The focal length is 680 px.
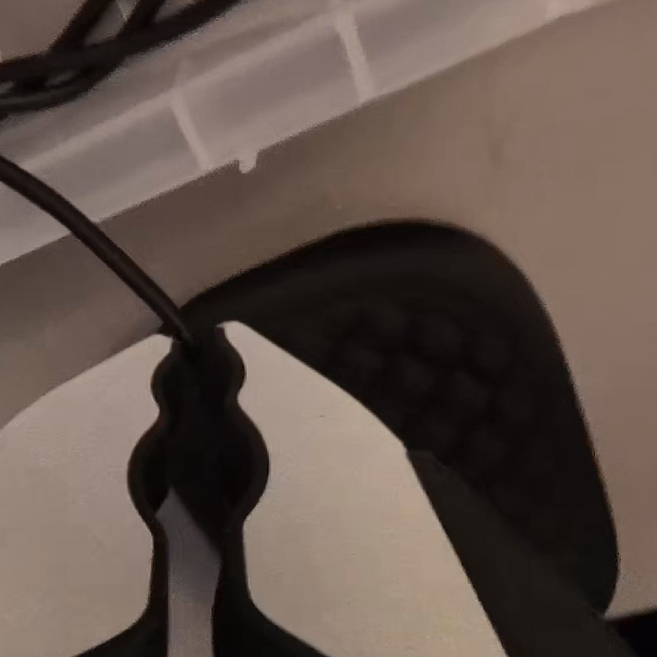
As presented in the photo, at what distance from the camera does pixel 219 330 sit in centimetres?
12.7

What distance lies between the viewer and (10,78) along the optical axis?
0.508 ft

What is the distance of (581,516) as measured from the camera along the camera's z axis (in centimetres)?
22.7

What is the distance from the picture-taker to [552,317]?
210mm

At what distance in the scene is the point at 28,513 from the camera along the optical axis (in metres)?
0.077

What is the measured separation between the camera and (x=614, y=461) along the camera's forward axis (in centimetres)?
23.8
